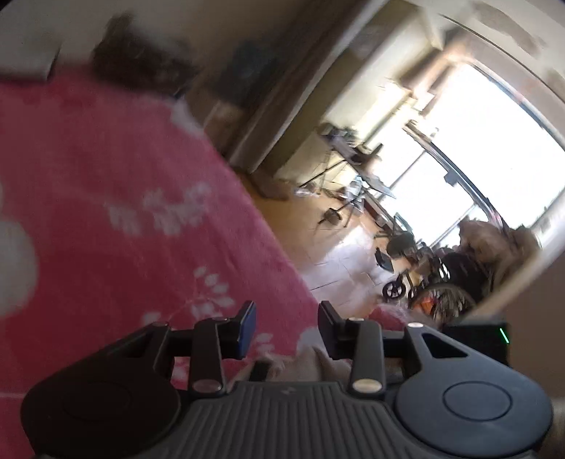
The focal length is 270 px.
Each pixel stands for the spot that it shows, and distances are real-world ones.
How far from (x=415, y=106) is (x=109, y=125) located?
275.6 cm

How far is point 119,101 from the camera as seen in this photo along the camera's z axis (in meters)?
0.421

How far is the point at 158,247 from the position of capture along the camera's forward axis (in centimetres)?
26.2

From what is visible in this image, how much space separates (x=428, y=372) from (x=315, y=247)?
4.978 feet

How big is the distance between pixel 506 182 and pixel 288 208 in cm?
221.2

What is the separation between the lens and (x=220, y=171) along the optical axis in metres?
0.439

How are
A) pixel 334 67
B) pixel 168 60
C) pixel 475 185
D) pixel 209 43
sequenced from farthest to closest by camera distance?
1. pixel 475 185
2. pixel 334 67
3. pixel 209 43
4. pixel 168 60

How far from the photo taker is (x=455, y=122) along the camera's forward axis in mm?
2161

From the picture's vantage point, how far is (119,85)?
0.472 m

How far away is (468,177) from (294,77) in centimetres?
188.4

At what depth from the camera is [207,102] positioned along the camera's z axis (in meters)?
1.467

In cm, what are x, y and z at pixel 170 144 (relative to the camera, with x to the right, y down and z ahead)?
(-18.6, -14.3, 41.2)

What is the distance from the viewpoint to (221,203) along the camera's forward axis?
1.229 feet

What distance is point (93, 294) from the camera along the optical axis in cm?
18.6

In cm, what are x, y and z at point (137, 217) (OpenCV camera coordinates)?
(-16.0, -1.5, 27.1)

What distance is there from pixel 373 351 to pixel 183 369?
173mm

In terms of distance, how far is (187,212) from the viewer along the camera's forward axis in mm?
323

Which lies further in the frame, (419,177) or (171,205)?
(419,177)

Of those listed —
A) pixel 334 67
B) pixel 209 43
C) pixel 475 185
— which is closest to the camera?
pixel 209 43

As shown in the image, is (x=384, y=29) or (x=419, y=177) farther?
(x=419, y=177)

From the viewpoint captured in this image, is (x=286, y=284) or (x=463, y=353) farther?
(x=286, y=284)

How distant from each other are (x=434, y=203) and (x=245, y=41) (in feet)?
7.269

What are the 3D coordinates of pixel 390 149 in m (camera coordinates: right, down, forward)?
(1.089, -0.827, 2.537)
